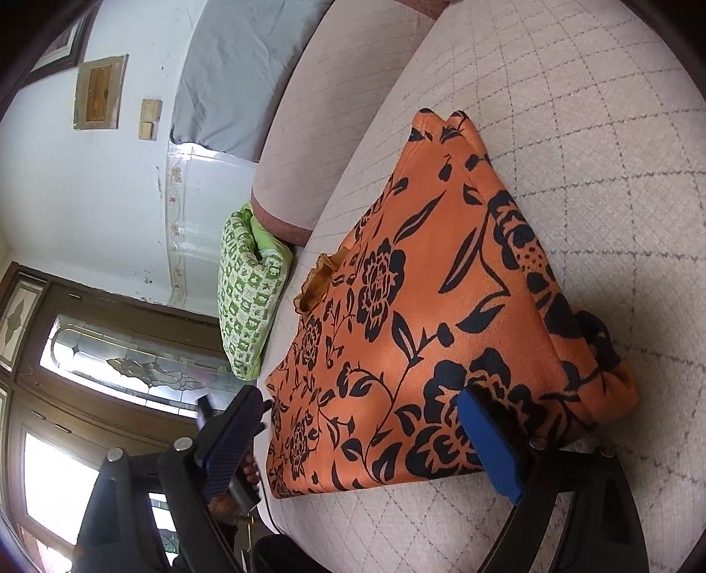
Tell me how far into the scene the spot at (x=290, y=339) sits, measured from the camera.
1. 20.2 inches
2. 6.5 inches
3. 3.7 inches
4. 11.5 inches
1.
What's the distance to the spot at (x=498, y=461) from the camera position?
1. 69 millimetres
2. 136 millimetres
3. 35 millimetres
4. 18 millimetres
1.
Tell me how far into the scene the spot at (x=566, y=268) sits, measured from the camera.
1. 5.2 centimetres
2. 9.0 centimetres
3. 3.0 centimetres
2.
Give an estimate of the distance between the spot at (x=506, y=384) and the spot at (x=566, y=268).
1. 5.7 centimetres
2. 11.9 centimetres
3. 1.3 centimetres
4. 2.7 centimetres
1.
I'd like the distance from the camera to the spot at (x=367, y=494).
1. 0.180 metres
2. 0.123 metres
1.
